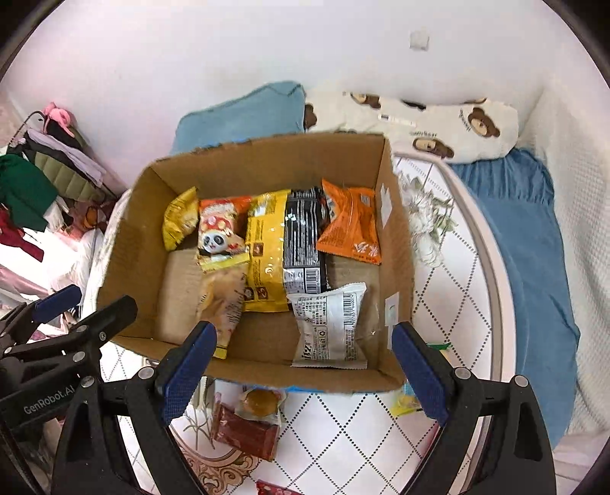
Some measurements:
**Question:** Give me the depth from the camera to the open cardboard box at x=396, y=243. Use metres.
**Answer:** The depth is 0.208m.

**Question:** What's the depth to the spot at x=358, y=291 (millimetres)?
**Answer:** Estimated at 229mm.

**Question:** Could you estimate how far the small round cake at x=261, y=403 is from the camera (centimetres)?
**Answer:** Approximately 24.1cm.

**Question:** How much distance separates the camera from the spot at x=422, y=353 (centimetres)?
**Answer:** It's about 8.1cm away.

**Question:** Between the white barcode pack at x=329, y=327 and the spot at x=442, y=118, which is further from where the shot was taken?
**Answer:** The more distant is the spot at x=442, y=118.

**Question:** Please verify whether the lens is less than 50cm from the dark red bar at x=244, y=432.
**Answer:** yes

